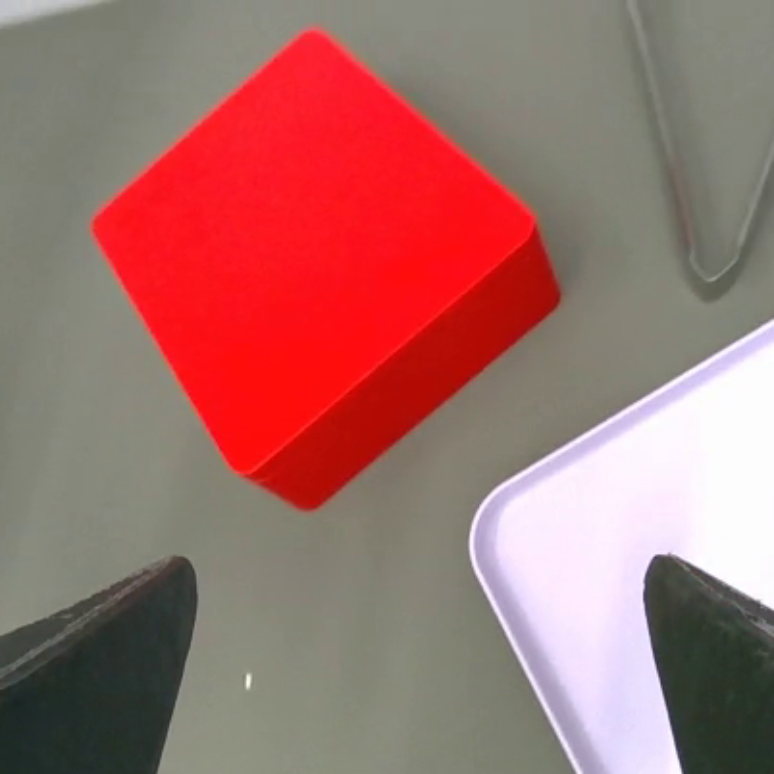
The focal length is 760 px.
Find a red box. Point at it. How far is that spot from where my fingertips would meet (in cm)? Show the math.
Where the fingertips would meet: pixel (418, 571), depth ≈ 14.9 cm
Red box: pixel (324, 268), depth ≈ 40.2 cm
Forward = object depth − fingertip depth = 40.2 − 14.9 = 25.3 cm
Right of the fingertips ≈ -5.6 cm
Down from the fingertips ≈ -12.7 cm
Distance = √(forward² + right² + down²) = √(25.3² + (-5.6)² + (-12.7)²) = 28.9 cm
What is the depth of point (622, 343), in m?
0.403
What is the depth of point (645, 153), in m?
0.438
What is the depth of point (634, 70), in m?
0.462
